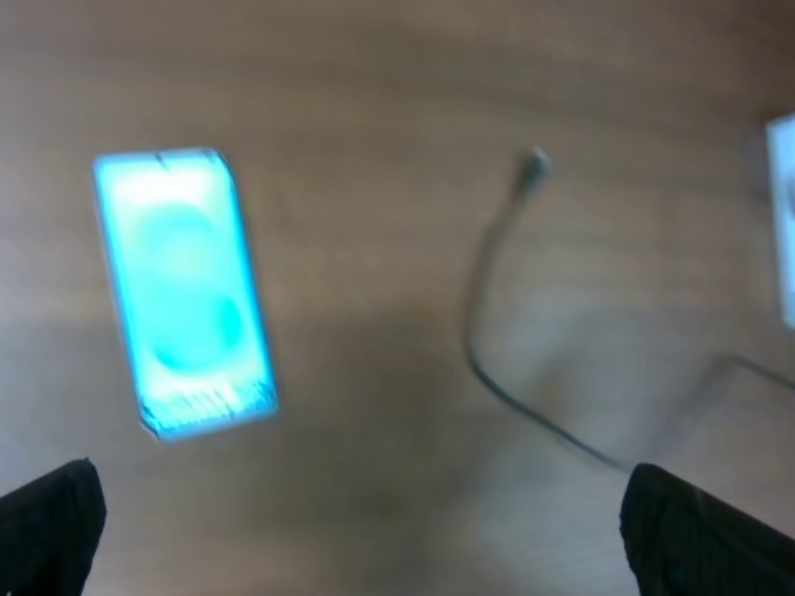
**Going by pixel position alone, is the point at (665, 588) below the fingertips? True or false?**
True

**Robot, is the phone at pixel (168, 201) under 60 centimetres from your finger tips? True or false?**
True

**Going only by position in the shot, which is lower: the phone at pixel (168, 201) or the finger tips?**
The finger tips

